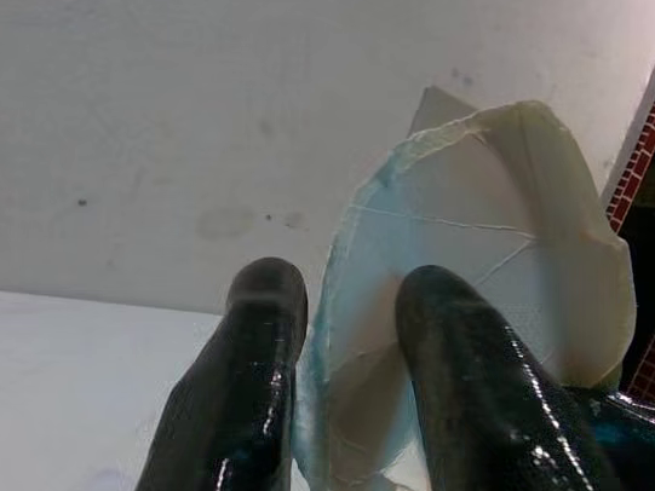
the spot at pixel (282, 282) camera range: 8.3 cm
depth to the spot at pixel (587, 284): 11.8 cm
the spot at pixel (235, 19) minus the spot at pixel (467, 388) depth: 53.4 cm
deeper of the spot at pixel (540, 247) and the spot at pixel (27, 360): the spot at pixel (27, 360)
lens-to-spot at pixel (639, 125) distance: 109.8 cm
